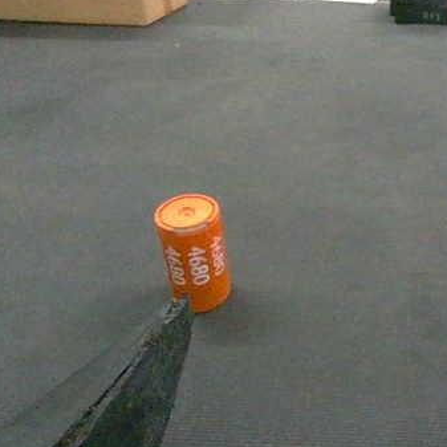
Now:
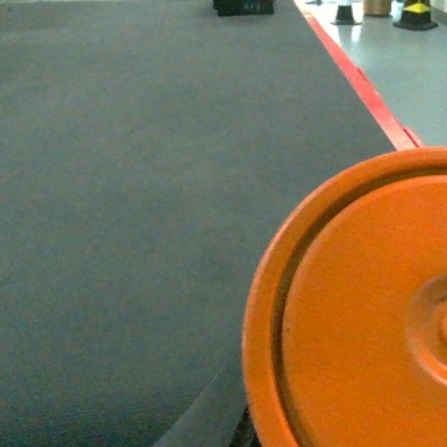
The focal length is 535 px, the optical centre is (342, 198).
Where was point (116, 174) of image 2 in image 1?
[310, 189]
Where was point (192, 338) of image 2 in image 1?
[412, 409]
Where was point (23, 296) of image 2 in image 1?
[229, 319]
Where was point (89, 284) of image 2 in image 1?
[295, 317]
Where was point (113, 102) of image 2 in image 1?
[300, 108]
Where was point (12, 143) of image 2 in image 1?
[209, 142]
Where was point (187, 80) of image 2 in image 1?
[372, 91]
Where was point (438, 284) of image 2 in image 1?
out of view
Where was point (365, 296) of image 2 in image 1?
out of view
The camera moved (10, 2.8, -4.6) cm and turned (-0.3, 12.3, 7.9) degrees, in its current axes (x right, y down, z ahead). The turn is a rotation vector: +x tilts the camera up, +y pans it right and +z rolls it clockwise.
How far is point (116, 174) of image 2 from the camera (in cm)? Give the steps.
Match in image 1: (310, 189)
Lens distortion: small
Corrected for the turn = (310, 189) rotated by (0.3, -12.3, -7.9) degrees = (191, 199)
Disparity in x = 191 - 116 = 75 px
Pixels from centre = 191 - 342 = -151 px
Depth = (focal length × move right - pixels from centre × move ahead) / disparity = (535 × 10 - (-151) × (-4.6)) / 75 = (5350 - 694.6) / 75 = 4655.4 / 75 = 62.1 cm
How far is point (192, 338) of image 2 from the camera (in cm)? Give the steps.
Match in image 1: (412, 409)
Lens distortion: small
Corrected for the turn = (412, 409) rotated by (0.3, -12.3, -7.9) degrees = (325, 400)
Disparity in x = 325 - 192 = 133 px
Pixels from centre = 325 - 342 = -17 px
Depth = (focal length × move right - pixels from centre × move ahead) / disparity = (535 × 10 - (-17) × (-4.6)) / 133 = (5350 - 78.2) / 133 = 5271.8 / 133 = 39.6 cm
